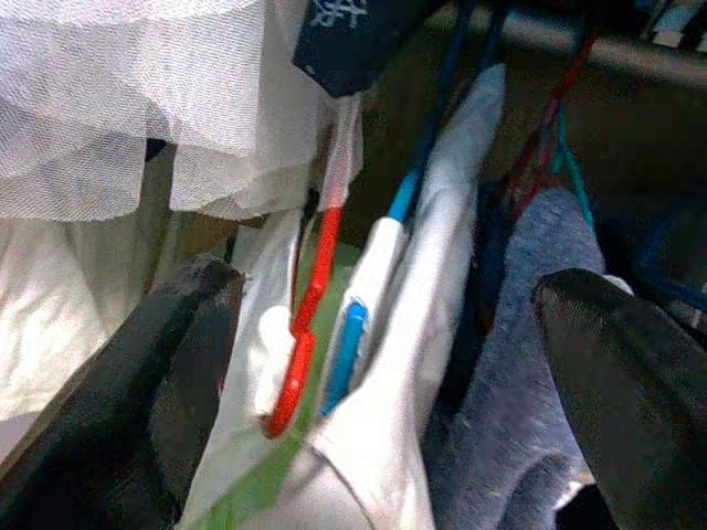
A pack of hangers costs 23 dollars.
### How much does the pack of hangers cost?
23 dollars

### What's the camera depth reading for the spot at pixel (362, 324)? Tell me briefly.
Roughly 144 mm from the viewpoint.

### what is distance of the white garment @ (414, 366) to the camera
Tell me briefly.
Maybe 132 mm.

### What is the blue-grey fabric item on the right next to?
It is next to a white garment, which hangs to its left.

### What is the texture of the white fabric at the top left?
It is a sheer fabric with a fine mesh texture.

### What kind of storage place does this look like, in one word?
Closet

